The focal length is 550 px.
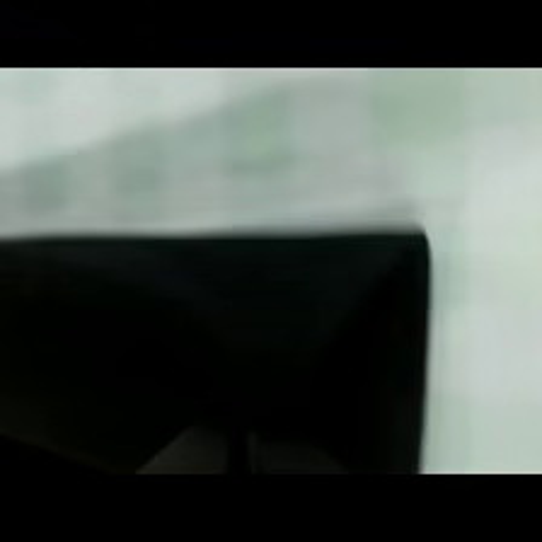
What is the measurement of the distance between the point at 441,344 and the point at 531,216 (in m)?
0.066

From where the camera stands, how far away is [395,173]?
0.249 m

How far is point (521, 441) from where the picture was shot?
9.53 inches

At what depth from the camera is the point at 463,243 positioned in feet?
0.789

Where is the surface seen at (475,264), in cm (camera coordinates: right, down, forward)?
(10.4, -1.6, 24.1)

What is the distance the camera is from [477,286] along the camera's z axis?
9.53 inches

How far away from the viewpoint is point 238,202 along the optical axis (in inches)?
11.54

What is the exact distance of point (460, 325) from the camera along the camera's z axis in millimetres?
246

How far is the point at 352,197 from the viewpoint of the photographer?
261 mm

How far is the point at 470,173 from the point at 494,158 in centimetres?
1.0

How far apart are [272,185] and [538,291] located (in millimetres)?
131

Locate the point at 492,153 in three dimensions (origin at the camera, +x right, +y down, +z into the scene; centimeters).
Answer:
(10.6, -6.1, 22.9)

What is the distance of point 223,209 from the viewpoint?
29.8 cm

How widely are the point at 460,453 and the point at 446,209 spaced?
0.112m

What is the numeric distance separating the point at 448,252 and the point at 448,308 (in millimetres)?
25

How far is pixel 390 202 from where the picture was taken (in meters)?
0.252

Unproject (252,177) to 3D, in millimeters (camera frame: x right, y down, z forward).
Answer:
(9, -64, 286)

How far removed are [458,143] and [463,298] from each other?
6.6 centimetres
